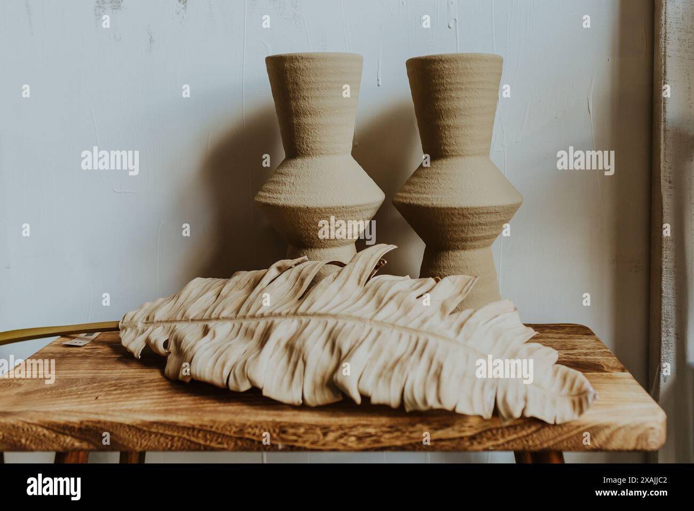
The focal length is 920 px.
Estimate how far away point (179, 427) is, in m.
0.851
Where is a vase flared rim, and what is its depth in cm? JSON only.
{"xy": [457, 57], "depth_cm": 98.7}
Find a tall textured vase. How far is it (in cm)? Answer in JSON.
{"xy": [457, 170], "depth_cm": 101.7}
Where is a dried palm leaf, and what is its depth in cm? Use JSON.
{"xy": [353, 342], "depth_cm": 87.7}
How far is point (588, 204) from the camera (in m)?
1.165
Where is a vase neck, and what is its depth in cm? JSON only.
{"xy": [455, 102], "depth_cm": 100.4}
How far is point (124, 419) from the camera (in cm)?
85.6
